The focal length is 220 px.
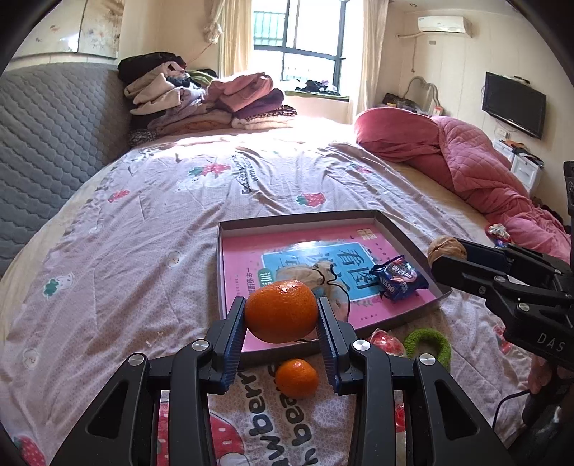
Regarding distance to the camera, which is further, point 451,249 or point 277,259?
point 277,259

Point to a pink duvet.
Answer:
[466,158]

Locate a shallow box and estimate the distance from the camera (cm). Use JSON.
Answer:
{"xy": [230, 229], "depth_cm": 35.7}

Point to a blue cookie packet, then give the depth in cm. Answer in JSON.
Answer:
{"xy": [400, 278], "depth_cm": 26.5}

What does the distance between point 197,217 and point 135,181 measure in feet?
1.038

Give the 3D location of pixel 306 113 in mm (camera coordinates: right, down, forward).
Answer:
(304, -1744, 2523)

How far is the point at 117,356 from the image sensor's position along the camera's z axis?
17.9 centimetres

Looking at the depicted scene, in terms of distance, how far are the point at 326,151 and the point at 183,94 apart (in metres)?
0.867

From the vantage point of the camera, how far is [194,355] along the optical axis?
7.1 cm

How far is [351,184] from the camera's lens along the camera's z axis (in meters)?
0.559

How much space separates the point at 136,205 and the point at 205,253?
9.91 inches

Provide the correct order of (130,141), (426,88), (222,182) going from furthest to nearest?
(426,88) > (130,141) > (222,182)

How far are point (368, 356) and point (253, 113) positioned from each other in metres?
1.247

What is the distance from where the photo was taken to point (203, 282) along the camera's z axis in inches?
11.14

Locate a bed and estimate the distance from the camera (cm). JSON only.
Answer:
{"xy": [151, 222], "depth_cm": 37.3}

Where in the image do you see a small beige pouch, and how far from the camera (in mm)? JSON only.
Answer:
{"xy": [316, 274], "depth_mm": 239}

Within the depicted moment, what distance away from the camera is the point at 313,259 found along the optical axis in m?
0.329

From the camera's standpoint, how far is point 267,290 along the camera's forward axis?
108 mm

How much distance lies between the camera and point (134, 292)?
245 mm

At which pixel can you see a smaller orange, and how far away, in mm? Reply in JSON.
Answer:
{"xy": [297, 378], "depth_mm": 166}

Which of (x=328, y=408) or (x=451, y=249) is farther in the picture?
(x=328, y=408)

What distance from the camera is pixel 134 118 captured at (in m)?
0.897

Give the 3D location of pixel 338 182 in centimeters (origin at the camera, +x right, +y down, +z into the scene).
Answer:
(14.6, -16.8, 55.7)
